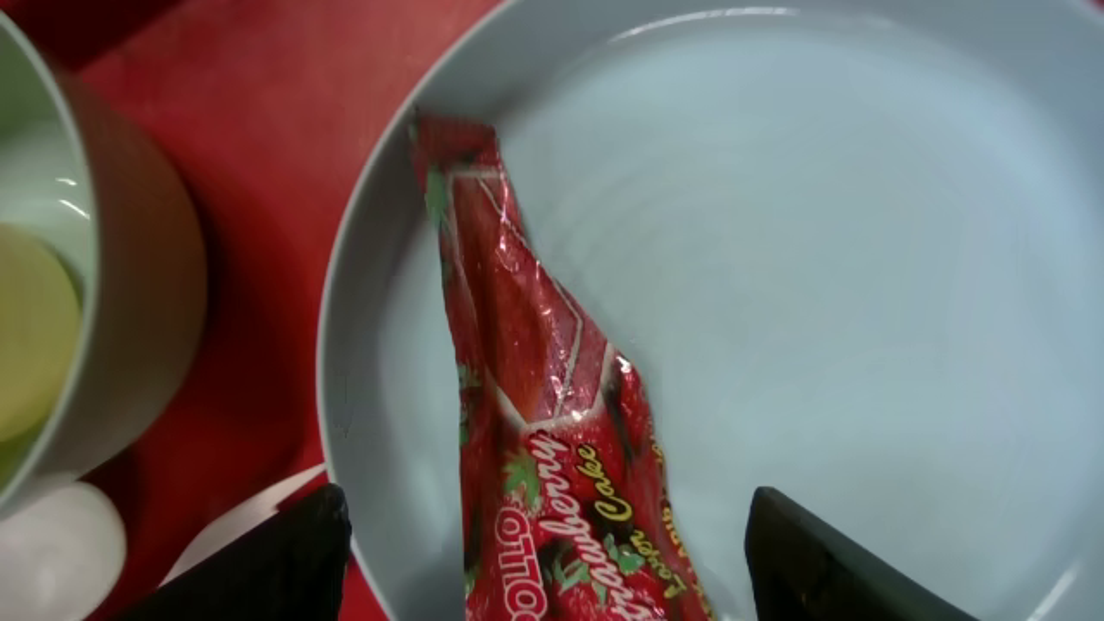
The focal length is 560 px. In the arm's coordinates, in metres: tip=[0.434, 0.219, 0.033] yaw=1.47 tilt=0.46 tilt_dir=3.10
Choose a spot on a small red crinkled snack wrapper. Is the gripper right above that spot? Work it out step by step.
Small red crinkled snack wrapper: at (573, 545)
Going straight down, the gripper lands at: (549, 478)
Offset right in the picture ≈ 0.005 m
Offset up in the picture ≈ -0.014 m
Picture right, in the arm's axes = (cos(yaw), sin(yaw)) = (cos(1.47), sin(1.47)) = (0.101, 0.995)
Picture up, in the arm's axes = (-sin(yaw), cos(yaw)) = (-0.995, 0.101)
Move = offset right * picture right + offset up * picture up = 0.005 * (0.101, 0.995) + (-0.014) * (-0.995, 0.101) = (0.014, 0.004) m
Target = tip + move = (0.434, 0.219) + (0.014, 0.004) = (0.448, 0.223) m
Distance to move = sqrt(0.014^2 + 0.004^2) = 0.015 m
Lined up (within 0.02 m)? 0.015 < 0.02, so yes
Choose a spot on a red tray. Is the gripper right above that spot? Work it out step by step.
Red tray: at (266, 85)
Going straight down, the gripper lands at: (549, 478)
Offset right in the picture ≈ -0.074 m
Offset up in the picture ≈ 0.093 m
Picture right, in the arm's axes = (cos(yaw), sin(yaw)) = (cos(1.47), sin(1.47)) = (0.101, 0.995)
Picture up, in the arm's axes = (-sin(yaw), cos(yaw)) = (-0.995, 0.101)
Move = offset right * picture right + offset up * picture up = -0.074 * (0.101, 0.995) + 0.093 * (-0.995, 0.101) = (-0.100, -0.064) m
Target = tip + move = (0.434, 0.219) + (-0.100, -0.064) = (0.334, 0.155) m
Distance to move = sqrt((-0.100)^2 + (-0.064)^2) = 0.119 m
Lined up (within 0.02 m)? 0.119 >= 0.02, so no
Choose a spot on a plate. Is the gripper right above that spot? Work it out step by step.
Plate: at (806, 171)
Going straight down, the gripper lands at: (549, 478)
Offset right in the picture ≈ 0.058 m
Offset up in the picture ≈ 0.068 m
Picture right, in the arm's axes = (cos(yaw), sin(yaw)) = (cos(1.47), sin(1.47)) = (0.101, 0.995)
Picture up, in the arm's axes = (-sin(yaw), cos(yaw)) = (-0.995, 0.101)
Move = offset right * picture right + offset up * picture up = 0.058 * (0.101, 0.995) + 0.068 * (-0.995, 0.101) = (-0.062, 0.065) m
Target = tip + move = (0.434, 0.219) + (-0.062, 0.065) = (0.372, 0.284) m
Distance to move = sqrt((-0.062)^2 + 0.065^2) = 0.090 m
Lined up (within 0.02 m)? 0.090 >= 0.02, so no
